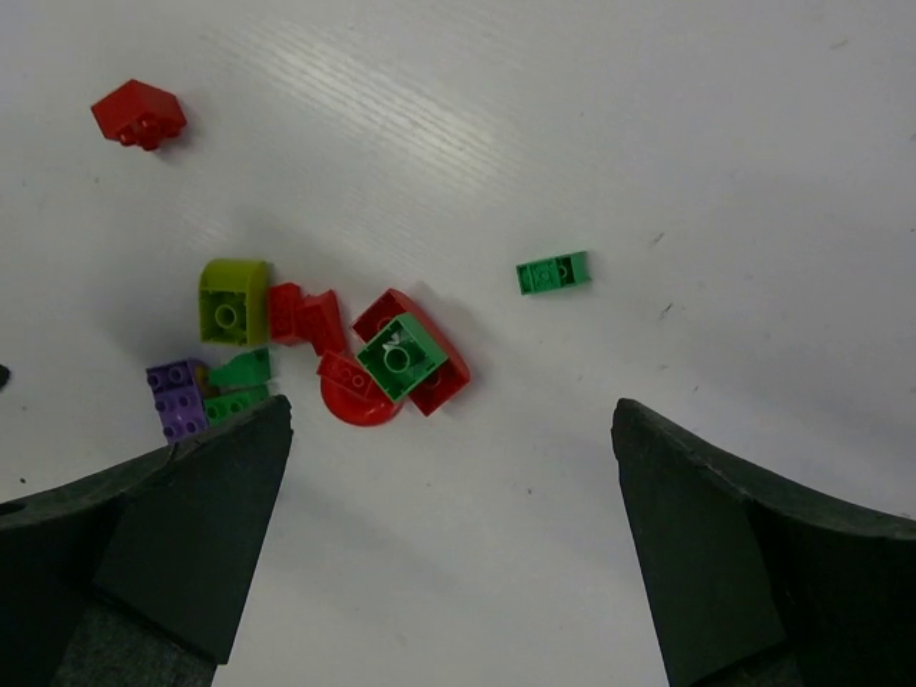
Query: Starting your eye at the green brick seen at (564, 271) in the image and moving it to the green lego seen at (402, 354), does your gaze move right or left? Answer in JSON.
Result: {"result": "left"}
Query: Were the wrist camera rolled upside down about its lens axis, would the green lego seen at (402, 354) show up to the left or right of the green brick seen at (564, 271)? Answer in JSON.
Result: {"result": "right"}
